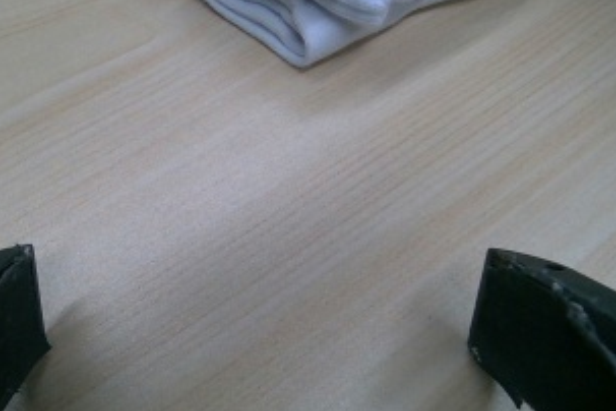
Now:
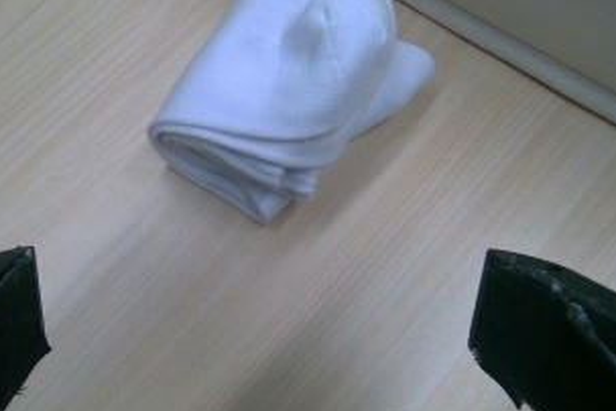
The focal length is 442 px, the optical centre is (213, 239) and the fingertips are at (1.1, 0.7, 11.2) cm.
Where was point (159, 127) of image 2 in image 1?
out of view
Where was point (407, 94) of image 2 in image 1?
out of view
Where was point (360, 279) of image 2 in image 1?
[427, 153]
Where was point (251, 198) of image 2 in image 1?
[297, 27]
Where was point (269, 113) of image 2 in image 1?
out of view
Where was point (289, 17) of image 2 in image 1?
out of view
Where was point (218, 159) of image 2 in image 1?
out of view
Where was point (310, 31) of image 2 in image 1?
out of view
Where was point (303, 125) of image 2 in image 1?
out of view
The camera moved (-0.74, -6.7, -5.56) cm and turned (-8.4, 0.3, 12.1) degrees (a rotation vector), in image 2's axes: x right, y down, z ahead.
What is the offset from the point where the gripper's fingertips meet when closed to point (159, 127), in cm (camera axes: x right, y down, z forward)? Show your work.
Same point in image 1: out of view, so can't triangulate
Depth ≈ 16.1 cm
Right of the camera = (x - centre x) * depth / focal length = (159 - 213) * 16.1 / 442 = -2.0 cm
Down from the camera = (y - centre y) * depth / focal length = (127 - 239) * 16.1 / 442 = -4.1 cm
From the fingertips = (right, down, depth) - fingertips = (-2.0, -4.1, 16.1) - (1.1, 0.7, 11.2) = (-3.1, -4.8, 4.9) cm
Is that point where the fingertips would close? no
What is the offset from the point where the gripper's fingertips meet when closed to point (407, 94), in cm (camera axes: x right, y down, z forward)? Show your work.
Same point in image 1: out of view, so can't triangulate
Depth ≈ 17.6 cm
Right of the camera = (x - centre x) * depth / focal length = (407 - 213) * 17.6 / 442 = 7.7 cm
Down from the camera = (y - centre y) * depth / focal length = (94 - 239) * 17.6 / 442 = -5.8 cm
From the fingertips = (right, down, depth) - fingertips = (7.7, -5.8, 17.6) - (1.1, 0.7, 11.2) = (6.6, -6.5, 6.4) cm
Is that point where the fingertips would close? no
